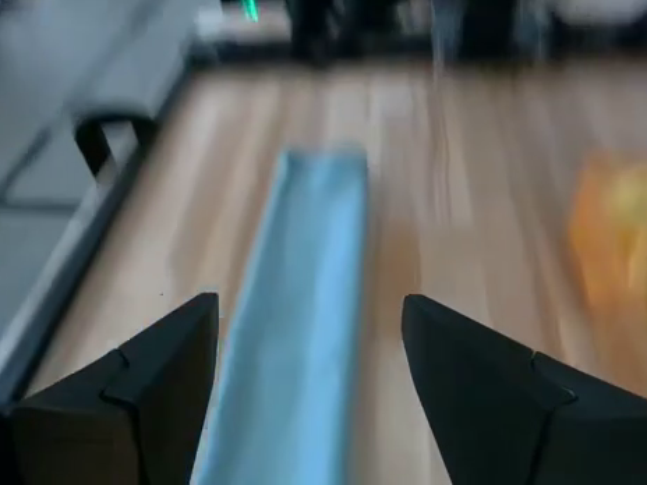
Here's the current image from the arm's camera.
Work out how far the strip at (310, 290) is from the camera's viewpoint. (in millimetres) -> 339 mm.
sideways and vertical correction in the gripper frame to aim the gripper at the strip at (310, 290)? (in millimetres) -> 13 mm to the right; 97 mm down.
